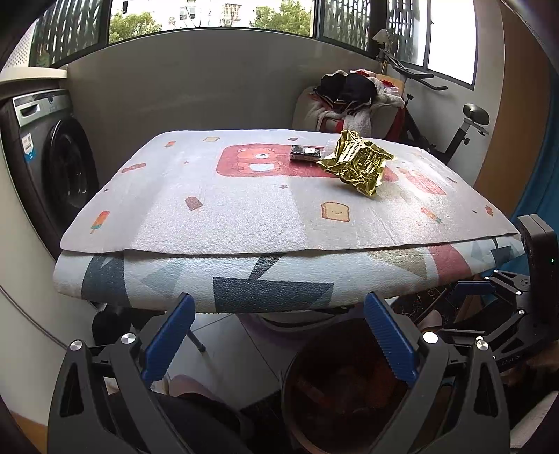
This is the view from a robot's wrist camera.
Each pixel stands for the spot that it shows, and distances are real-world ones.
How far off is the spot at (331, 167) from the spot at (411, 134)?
1401 mm
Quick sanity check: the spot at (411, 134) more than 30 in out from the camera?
yes
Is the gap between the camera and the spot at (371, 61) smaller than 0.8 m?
no
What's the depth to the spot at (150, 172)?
360 mm
